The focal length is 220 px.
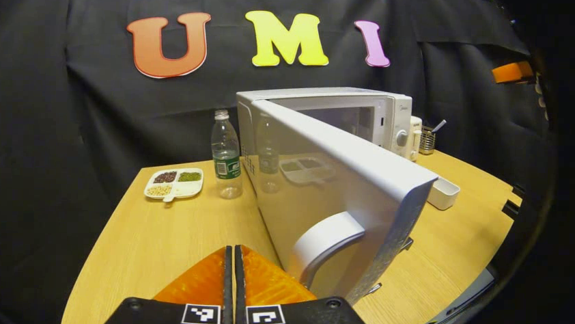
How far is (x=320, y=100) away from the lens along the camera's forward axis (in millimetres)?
397

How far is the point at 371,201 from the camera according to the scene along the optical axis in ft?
0.369

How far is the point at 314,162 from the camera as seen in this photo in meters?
0.172

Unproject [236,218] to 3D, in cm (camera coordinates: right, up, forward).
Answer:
(-9.8, -12.9, 41.5)

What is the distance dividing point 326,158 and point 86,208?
0.818 m

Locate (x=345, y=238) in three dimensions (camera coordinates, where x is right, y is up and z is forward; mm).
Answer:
(35, -49, 116)

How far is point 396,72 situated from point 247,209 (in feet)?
3.636

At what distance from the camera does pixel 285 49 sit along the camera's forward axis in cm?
76.8

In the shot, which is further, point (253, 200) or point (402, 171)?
point (253, 200)

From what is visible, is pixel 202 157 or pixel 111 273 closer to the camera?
pixel 111 273

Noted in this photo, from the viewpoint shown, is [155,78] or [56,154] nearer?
[56,154]

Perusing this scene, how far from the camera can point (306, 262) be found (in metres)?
0.119

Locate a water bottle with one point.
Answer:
[225, 154]

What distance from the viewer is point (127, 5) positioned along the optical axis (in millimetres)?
427

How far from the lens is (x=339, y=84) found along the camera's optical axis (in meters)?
0.891

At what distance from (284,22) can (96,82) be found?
0.774m

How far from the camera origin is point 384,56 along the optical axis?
3.072ft

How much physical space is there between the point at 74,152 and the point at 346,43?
1.210 meters
